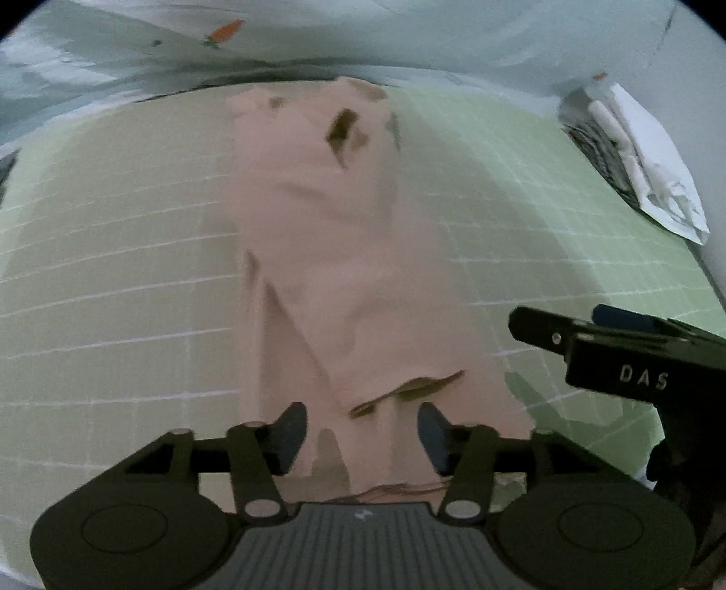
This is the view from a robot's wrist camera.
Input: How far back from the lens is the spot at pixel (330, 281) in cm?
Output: ~24.1 centimetres
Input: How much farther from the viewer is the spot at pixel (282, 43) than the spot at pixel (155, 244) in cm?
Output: ~13.7 centimetres
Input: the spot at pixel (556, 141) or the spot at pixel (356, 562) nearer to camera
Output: The spot at pixel (356, 562)
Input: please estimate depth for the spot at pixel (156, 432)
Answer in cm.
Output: ~17.9 centimetres
